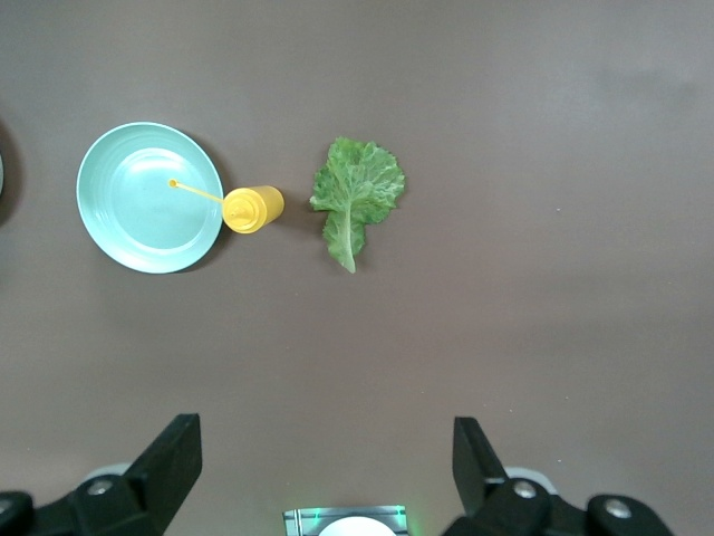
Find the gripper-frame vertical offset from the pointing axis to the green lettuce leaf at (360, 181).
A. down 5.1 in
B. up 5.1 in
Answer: B. up 5.1 in
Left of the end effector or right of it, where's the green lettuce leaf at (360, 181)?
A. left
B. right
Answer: B. right
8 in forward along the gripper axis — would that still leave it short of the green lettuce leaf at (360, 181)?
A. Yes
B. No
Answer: A. Yes
